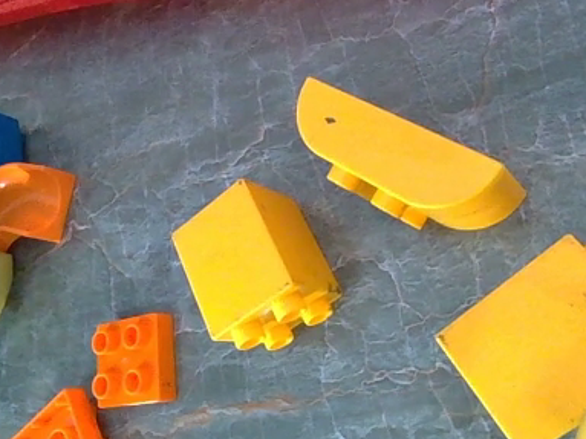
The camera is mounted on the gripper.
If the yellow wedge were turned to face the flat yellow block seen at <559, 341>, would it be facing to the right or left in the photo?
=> Right
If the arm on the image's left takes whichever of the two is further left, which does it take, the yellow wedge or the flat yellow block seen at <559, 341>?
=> The yellow wedge
